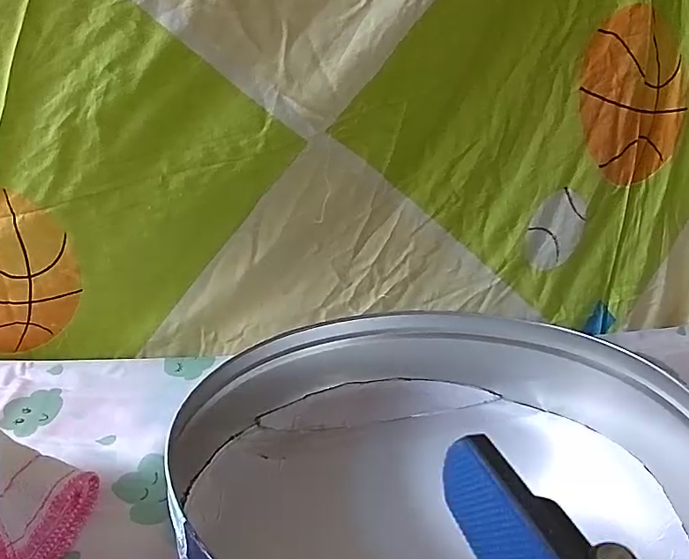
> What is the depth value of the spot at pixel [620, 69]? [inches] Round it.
About 16 inches from the camera.
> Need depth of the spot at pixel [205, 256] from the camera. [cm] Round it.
I'd estimate 40 centimetres.
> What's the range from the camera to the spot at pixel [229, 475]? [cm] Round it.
About 28 centimetres.
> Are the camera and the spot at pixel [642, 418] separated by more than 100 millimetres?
yes
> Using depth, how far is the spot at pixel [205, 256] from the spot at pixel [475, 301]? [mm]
I get 229 millimetres.
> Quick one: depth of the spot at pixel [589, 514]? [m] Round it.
About 0.25 metres.
